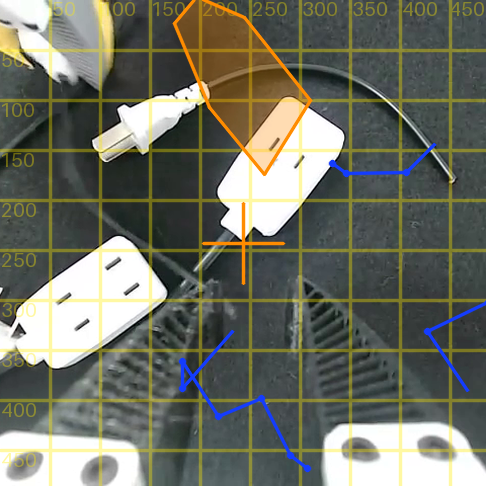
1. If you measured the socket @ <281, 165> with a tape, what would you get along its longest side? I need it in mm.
56 mm
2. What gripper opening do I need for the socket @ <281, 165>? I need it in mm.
31 mm
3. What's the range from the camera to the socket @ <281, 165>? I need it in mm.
174 mm
